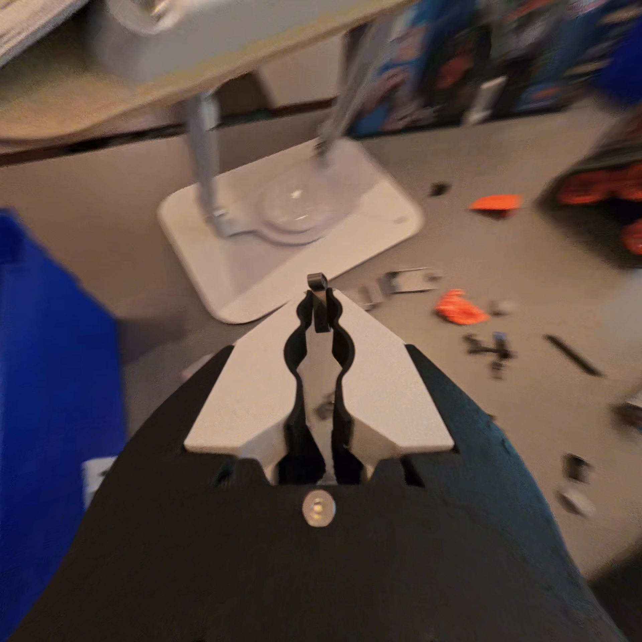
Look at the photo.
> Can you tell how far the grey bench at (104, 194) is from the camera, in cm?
It's 27.2 cm away.
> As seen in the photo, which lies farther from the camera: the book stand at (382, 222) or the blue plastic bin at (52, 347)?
The book stand is further away.
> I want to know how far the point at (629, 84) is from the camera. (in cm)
Estimated at 36.7 cm.
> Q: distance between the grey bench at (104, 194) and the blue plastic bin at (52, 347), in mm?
Just about 214 mm.
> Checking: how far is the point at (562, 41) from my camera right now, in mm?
It's roughly 290 mm from the lens.
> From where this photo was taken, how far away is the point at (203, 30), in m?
The point at (203, 30) sits about 0.082 m away.
